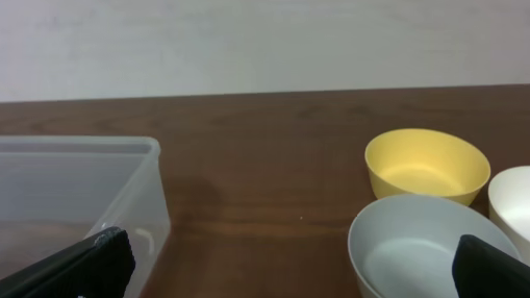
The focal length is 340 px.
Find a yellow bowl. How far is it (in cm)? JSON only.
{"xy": [423, 163], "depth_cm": 40.2}
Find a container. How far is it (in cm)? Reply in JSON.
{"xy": [51, 189], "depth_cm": 32.8}
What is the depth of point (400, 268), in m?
0.286
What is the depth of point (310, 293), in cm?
27.3
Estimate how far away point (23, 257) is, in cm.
31.6
